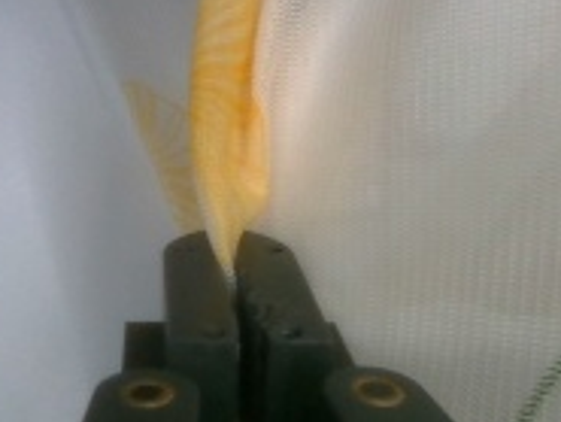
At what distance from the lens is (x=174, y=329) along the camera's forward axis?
3.22 inches

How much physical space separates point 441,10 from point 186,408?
8.4 centimetres

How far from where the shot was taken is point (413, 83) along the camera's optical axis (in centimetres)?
12.2

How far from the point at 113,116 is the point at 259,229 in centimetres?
5.1

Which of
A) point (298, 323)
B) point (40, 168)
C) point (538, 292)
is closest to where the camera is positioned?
point (298, 323)

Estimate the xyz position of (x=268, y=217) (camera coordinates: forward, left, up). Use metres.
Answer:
(0.127, 0.003, -0.001)

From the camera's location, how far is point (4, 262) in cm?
13.6

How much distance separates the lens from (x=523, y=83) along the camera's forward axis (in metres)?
0.118

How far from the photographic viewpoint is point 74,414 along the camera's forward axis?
0.130 m

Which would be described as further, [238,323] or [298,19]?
[298,19]

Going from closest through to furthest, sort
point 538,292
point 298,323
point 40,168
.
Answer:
1. point 298,323
2. point 538,292
3. point 40,168

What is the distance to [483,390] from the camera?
0.378 ft

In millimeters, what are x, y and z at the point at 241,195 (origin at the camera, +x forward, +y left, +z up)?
(122, 8, 3)

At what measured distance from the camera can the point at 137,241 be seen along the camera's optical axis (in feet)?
0.476

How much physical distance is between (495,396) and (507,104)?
0.048 meters

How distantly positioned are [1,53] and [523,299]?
0.400ft

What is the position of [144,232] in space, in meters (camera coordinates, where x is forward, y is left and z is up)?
(0.146, 0.031, -0.005)

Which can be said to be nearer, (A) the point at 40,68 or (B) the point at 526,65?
(B) the point at 526,65

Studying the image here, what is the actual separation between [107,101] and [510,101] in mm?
86

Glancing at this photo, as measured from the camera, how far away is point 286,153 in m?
0.130

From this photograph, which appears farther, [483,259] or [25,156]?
[25,156]

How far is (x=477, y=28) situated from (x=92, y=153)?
0.082m

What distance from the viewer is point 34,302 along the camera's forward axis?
13.5 cm
